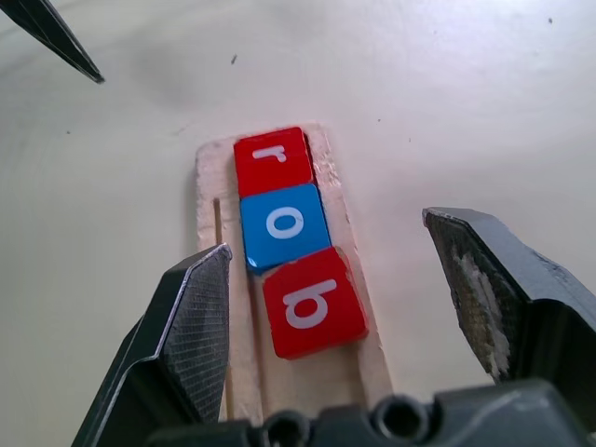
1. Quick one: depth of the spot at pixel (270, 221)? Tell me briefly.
The depth is 13.8 cm.
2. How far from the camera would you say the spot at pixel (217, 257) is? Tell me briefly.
Around 9.8 cm.
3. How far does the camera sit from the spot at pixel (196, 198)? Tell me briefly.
Roughly 15.9 cm from the viewpoint.
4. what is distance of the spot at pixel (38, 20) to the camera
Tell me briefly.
The depth is 13.0 cm.
